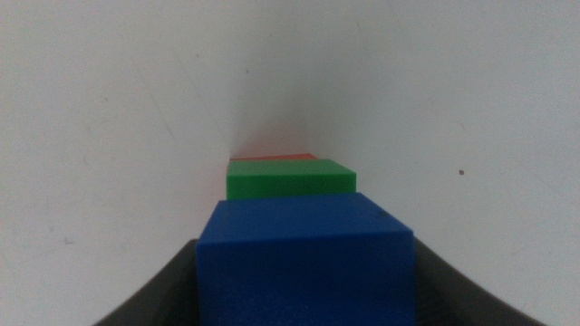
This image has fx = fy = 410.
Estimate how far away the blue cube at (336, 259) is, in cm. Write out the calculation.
Physical size ≈ 5.4 cm
Edges: (196, 259), (414, 259)
Apparent size = 414 − 196 = 218 px
Distance = focal length × physical size ÷ apparent size = 410 × 5.4 ÷ 218 = 10.2 cm
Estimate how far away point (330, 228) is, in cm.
11.3
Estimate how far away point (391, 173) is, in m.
0.26
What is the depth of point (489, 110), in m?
0.26
